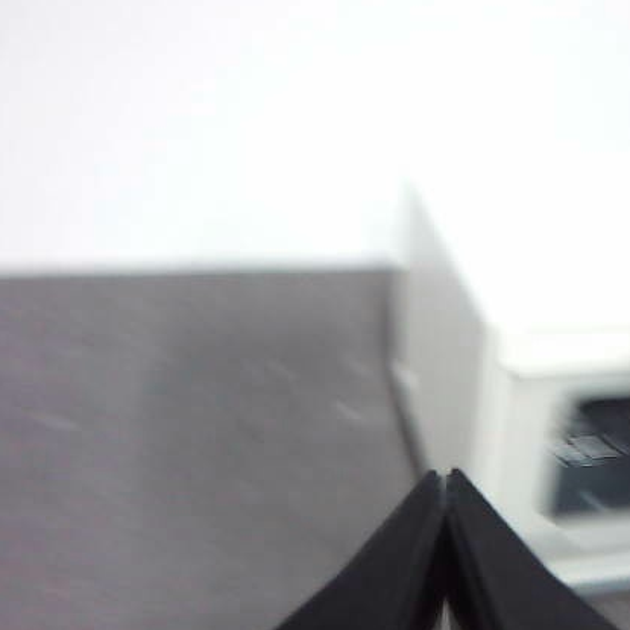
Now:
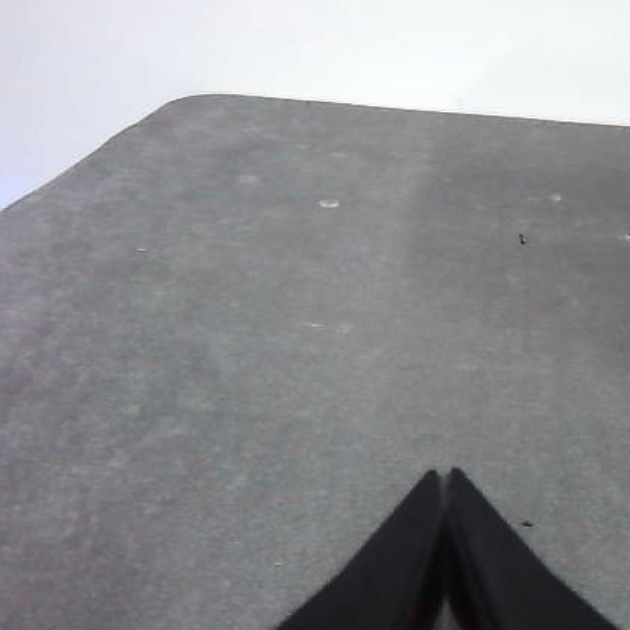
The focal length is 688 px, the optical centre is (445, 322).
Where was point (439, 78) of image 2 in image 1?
[162, 243]
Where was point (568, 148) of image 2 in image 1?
[293, 302]
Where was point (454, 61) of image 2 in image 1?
[175, 228]
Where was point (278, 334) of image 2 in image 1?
[10, 607]
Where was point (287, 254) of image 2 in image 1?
[13, 499]
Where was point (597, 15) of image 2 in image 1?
[301, 182]
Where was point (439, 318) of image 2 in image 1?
[169, 547]
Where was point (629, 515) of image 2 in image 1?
out of view
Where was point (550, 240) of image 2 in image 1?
[274, 425]
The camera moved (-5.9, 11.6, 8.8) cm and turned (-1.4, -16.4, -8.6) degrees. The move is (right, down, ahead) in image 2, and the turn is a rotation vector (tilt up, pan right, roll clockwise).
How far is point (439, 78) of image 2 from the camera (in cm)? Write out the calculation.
Match in image 1: (162, 243)
Lens distortion: small
Corrected for the turn = (162, 243) rotated by (1.4, 16.4, 8.6) degrees = (387, 207)
Disparity in y = 207 - 78 = 129 px
Pixels from centre = 207 - 322 = -115 px
Depth = (focal length * move down - pixels from centre * move ahead) / disparity = (688 * 11.6 - (-115) * 8.8) / 129 = (7980.8 - (-1012)) / 129 = 8992.8 / 129 = 69.7 cm
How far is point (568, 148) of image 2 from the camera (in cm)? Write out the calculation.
Match in image 1: (293, 302)
Lens distortion: small
Corrected for the turn = (293, 302) rotated by (1.4, 16.4, 8.6) degrees = (497, 278)
Disparity in y = 278 - 148 = 130 px
Pixels from centre = 278 - 322 = -44 px
Depth = (focal length * move down - pixels from centre * move ahead) / disparity = (688 * 11.6 - (-44) * 8.8) / 130 = (7980.8 - (-387.2)) / 130 = 8368 / 130 = 64.4 cm
